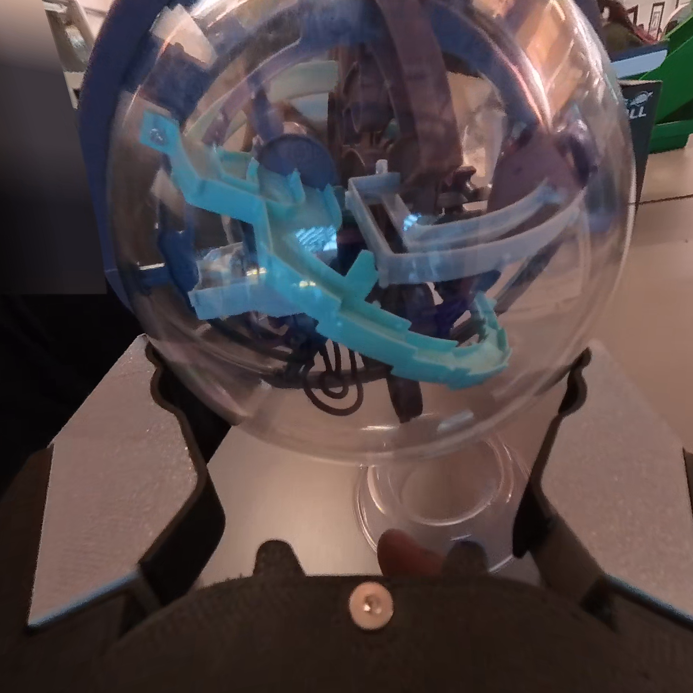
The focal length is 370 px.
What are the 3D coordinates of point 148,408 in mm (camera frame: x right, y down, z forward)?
(-47, 15, 91)

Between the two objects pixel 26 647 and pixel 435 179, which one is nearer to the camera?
pixel 26 647

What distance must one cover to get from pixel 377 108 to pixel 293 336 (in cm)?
5.5

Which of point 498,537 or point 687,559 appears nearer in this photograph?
point 687,559

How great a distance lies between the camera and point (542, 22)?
0.079 m

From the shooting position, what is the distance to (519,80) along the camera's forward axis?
8.0 centimetres

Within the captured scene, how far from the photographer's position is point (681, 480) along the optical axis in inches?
2.66

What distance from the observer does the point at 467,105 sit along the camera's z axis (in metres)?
0.080

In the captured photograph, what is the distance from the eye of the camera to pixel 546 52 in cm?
8.0

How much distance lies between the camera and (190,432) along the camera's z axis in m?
0.086

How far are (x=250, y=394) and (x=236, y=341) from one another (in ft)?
0.052

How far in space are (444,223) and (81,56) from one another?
18.329 ft

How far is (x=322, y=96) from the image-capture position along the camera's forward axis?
3.24 inches

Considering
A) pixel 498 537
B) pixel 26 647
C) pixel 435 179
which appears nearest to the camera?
pixel 26 647

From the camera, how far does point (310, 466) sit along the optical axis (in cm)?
27.2

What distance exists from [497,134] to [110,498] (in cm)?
10.8

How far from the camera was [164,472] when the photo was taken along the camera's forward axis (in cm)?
7.5

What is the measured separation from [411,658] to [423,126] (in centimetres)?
9.4

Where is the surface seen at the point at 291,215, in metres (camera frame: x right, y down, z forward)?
(-0.012, -0.029, 0.084)

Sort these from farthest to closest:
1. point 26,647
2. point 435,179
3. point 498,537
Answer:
point 498,537, point 435,179, point 26,647

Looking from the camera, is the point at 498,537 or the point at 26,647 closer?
the point at 26,647

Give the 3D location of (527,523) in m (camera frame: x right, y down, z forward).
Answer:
(0.036, 0.035, 0.070)

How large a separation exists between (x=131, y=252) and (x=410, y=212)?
7.0 cm
